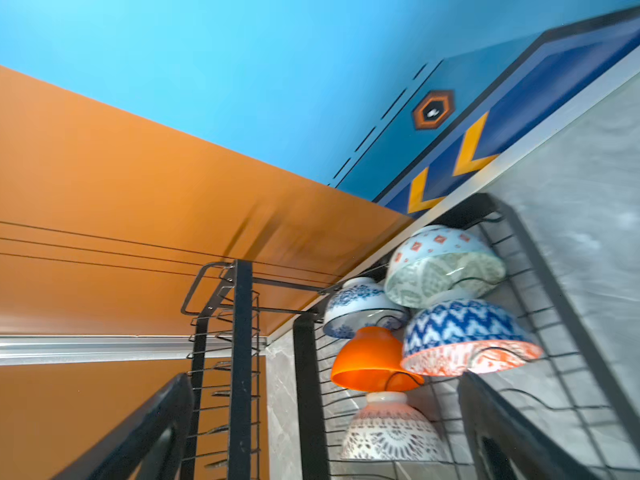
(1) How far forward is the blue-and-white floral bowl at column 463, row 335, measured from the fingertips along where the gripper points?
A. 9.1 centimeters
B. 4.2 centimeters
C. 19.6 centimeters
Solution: A. 9.1 centimeters
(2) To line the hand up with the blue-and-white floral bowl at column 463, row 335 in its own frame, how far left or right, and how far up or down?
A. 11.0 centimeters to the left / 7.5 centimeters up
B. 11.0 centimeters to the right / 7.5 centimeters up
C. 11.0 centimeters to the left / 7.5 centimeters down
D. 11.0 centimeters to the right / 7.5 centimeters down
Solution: D. 11.0 centimeters to the right / 7.5 centimeters down
